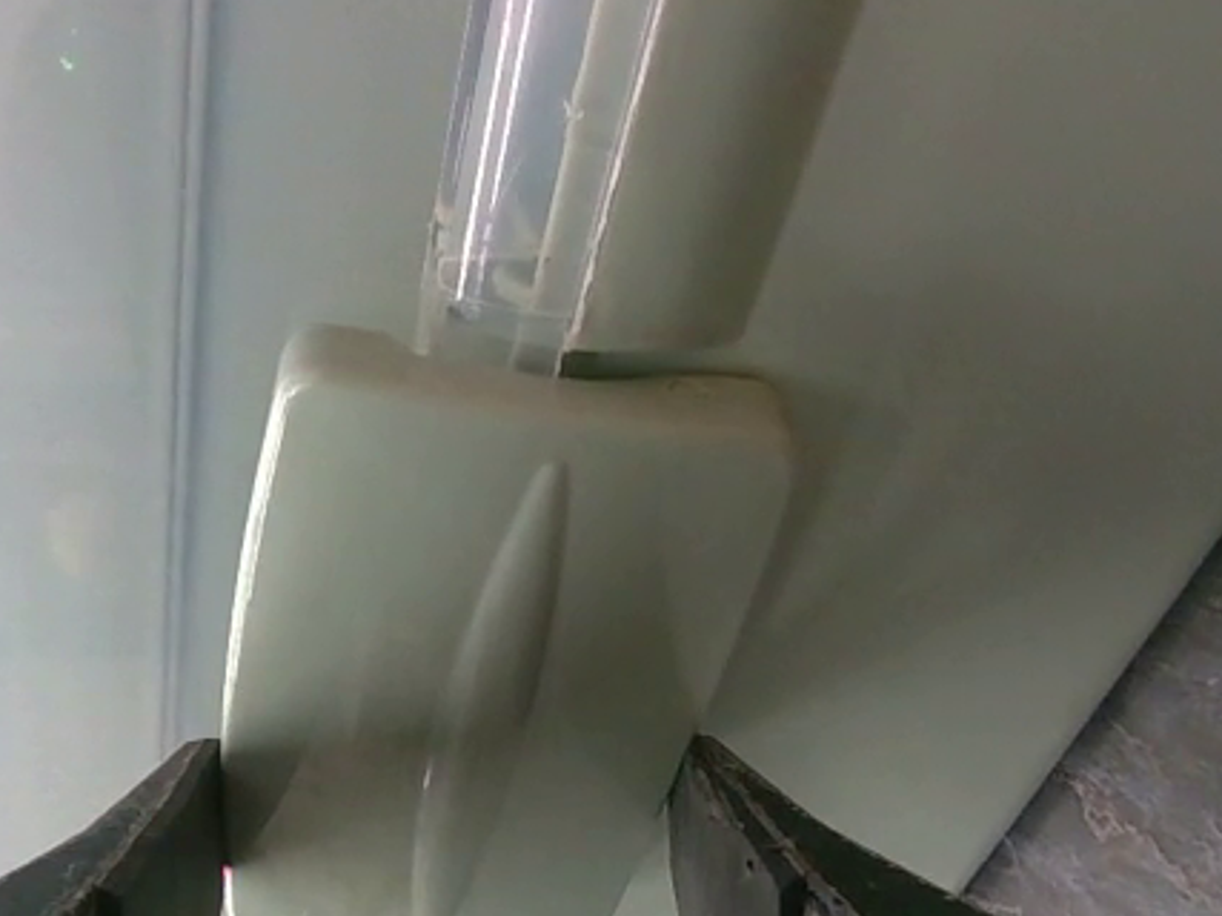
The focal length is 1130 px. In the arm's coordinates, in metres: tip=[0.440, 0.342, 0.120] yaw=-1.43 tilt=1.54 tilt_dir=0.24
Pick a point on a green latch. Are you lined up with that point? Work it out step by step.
Green latch: at (502, 654)
Going straight down, the gripper lands at: (1137, 833)
Gap right in the picture: about 0.024 m, after correcting for the viewing angle (in raw pixels, the point is left of the landing spot)
Gap up in the picture: about 0.002 m
Picture right, in the arm's axes = (cos(yaw), sin(yaw)) = (cos(-1.43), sin(-1.43)) = (0.140, -0.990)
Picture up, in the arm's axes = (-sin(yaw), cos(yaw)) = (0.990, 0.140)
Move = gap right * picture right + gap up * picture up = 0.024 * (0.140, -0.990) + 0.002 * (0.990, 0.140) = (0.005, -0.023) m
New position = tip + move = (0.440, 0.342) + (0.005, -0.023) = (0.445, 0.319) m
Distance to move = sqrt(0.005^2 + (-0.023)^2) = 0.024 m
Lined up (within 0.02 m)? 0.024 >= 0.02, so no
